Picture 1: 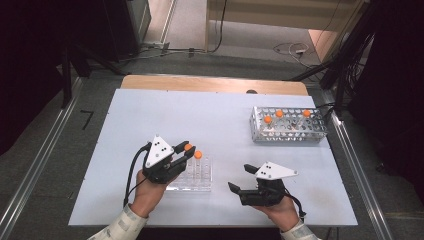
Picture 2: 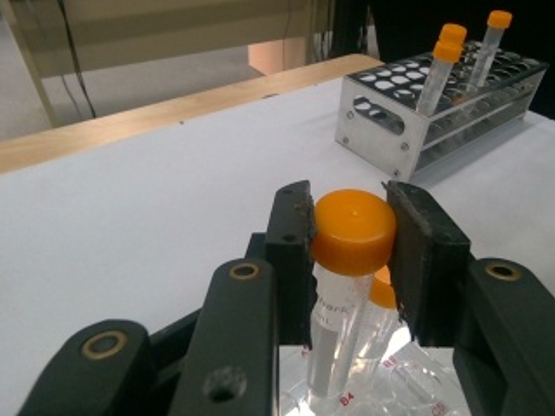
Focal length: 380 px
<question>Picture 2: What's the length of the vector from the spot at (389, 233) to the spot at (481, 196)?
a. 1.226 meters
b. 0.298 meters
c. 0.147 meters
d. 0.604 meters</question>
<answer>b</answer>
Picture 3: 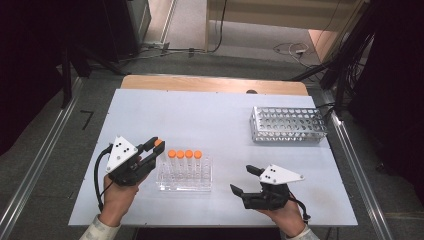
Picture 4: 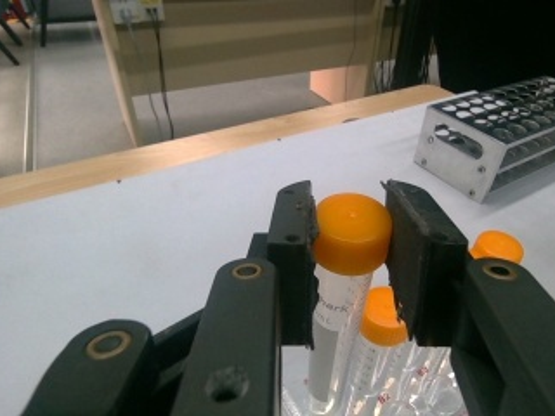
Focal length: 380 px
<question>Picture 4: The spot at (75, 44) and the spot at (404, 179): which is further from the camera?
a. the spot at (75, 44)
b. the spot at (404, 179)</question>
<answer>a</answer>
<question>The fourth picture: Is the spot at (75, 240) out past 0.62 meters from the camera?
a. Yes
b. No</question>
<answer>b</answer>
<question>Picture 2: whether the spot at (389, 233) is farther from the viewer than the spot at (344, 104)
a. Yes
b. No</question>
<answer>b</answer>
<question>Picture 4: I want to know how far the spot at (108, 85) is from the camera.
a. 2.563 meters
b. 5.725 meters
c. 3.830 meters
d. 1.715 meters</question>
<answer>a</answer>
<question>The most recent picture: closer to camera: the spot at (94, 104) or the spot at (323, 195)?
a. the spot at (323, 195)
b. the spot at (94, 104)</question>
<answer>a</answer>
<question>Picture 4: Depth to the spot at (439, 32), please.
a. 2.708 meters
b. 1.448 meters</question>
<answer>b</answer>
